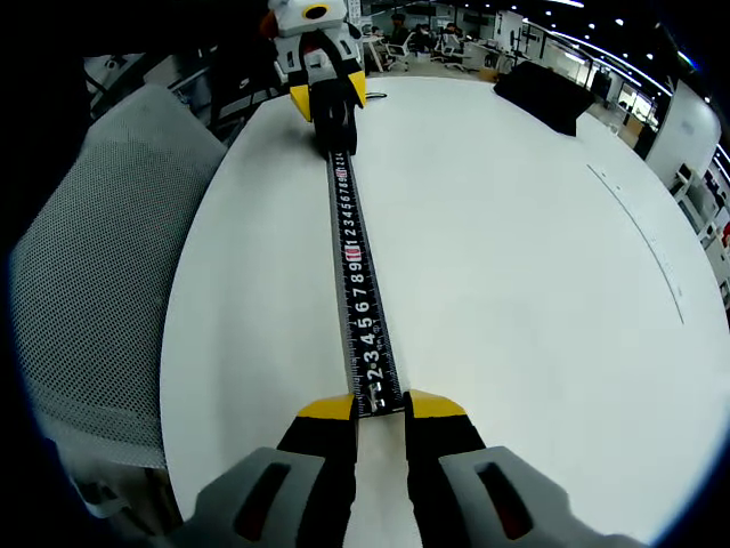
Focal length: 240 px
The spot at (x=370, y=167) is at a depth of 0.23 m.
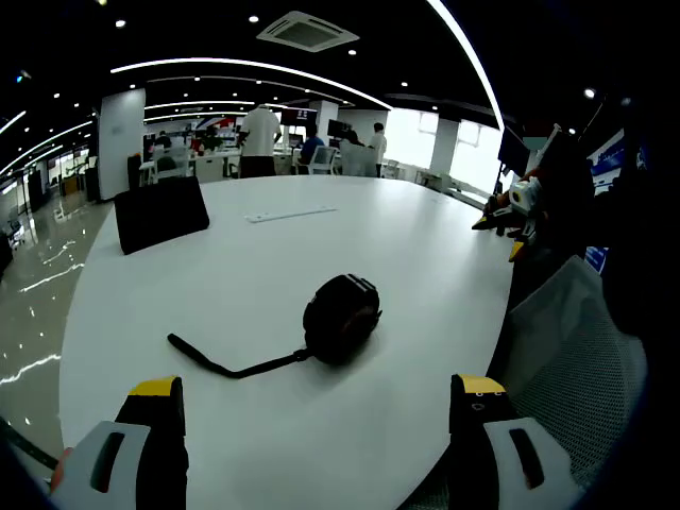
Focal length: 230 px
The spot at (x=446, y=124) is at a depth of 4.37 m.
